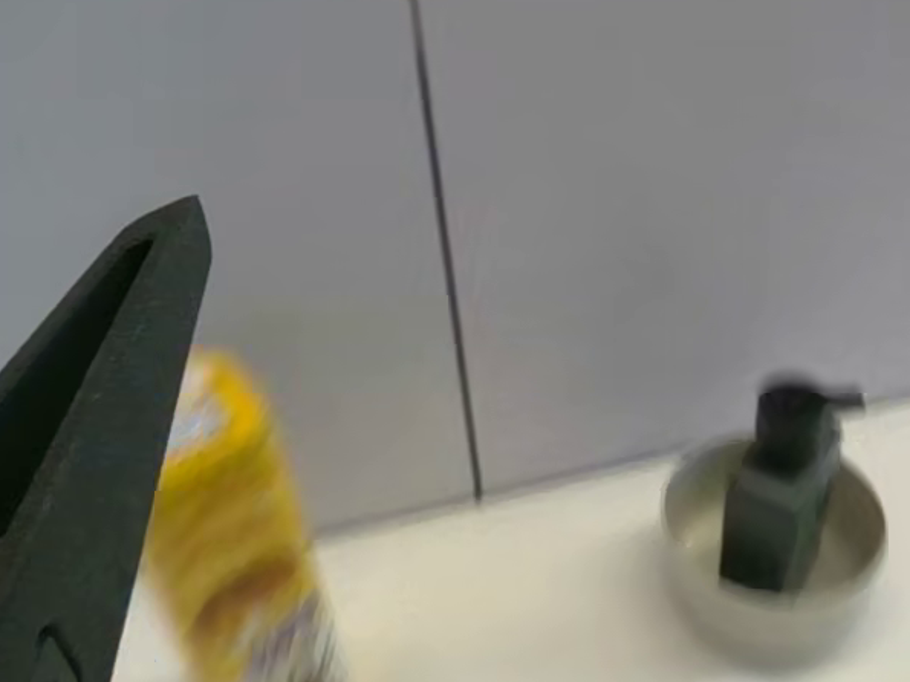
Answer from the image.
the bottle at pixel (782,491) overall length: 112 mm.
the bottle at pixel (782,491) - width: 47 mm.
the bowl at pixel (777,609) depth estimate: 484 mm.
real distance the bowl at pixel (777,609) to the bottle at pixel (782,491): 68 mm.
the bottle at pixel (782,491) distance from lens: 460 mm.
